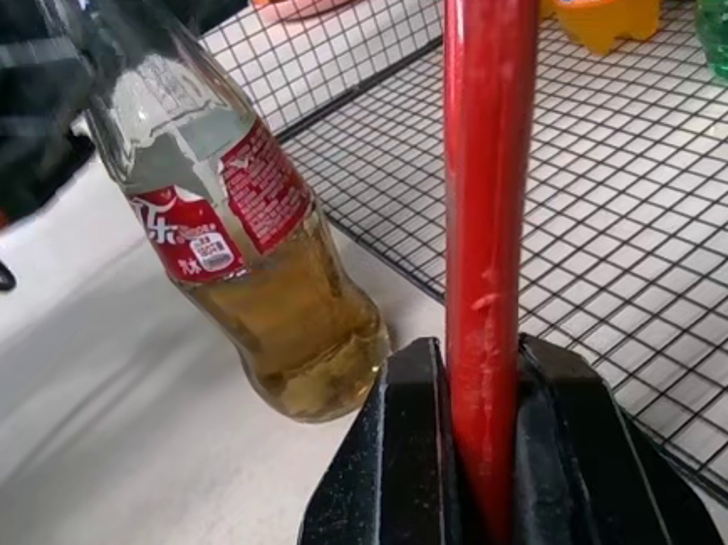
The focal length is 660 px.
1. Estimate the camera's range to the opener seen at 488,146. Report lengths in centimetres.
approximately 6.2 cm
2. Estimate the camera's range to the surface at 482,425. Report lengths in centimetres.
approximately 6.8 cm
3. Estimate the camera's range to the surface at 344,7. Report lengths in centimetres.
approximately 64.4 cm
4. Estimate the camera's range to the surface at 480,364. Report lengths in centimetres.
approximately 6.6 cm
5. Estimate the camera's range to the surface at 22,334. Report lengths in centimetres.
approximately 39.0 cm
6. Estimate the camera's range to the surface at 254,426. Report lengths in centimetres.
approximately 25.5 cm
